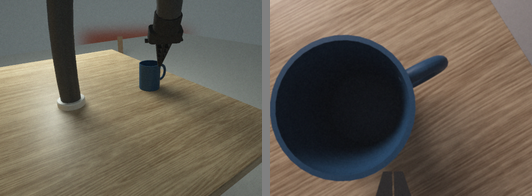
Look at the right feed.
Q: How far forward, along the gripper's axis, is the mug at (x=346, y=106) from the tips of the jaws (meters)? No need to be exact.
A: 0.10 m
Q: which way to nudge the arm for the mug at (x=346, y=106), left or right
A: left
